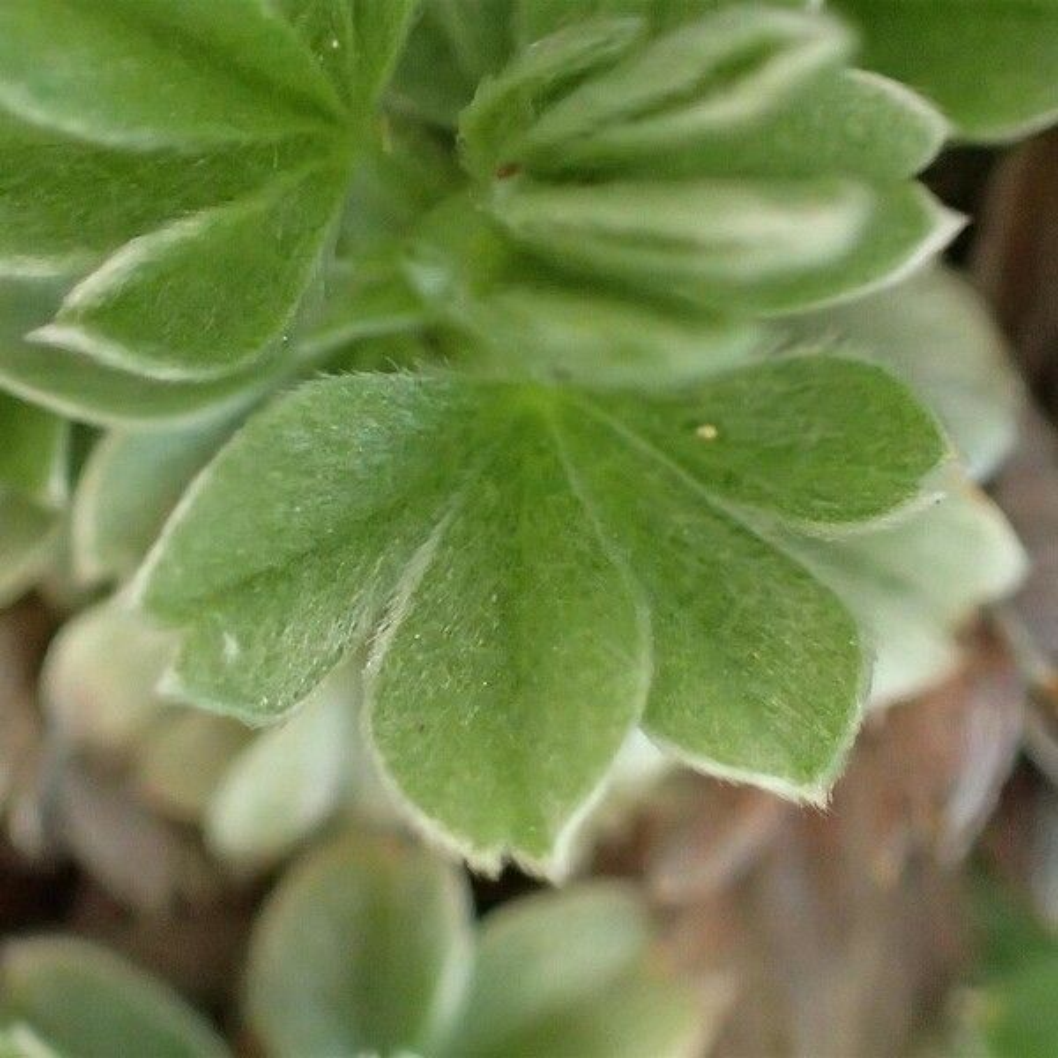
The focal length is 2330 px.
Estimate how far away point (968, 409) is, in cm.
7.6
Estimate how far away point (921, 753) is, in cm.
8.5
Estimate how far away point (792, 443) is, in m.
0.064
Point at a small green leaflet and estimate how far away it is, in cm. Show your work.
Location: (542, 575)
Edges: (147, 603), (916, 491)
Span in pixels = √((916 − 147)² + (603 − 491)²) = 777 px
Real span ≈ 2.1 cm
Distance from the camera = focal length × real span / span in pixels = 2330 × 2.1 / 777 = 6.3 cm
